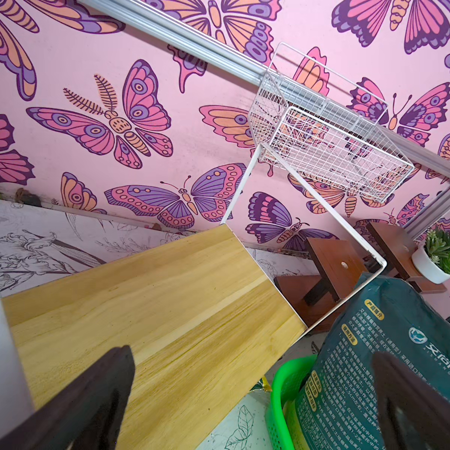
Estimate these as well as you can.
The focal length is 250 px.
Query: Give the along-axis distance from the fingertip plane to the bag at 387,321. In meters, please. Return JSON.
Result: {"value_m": 0.153}
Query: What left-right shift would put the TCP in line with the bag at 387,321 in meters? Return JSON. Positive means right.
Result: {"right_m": 0.160}
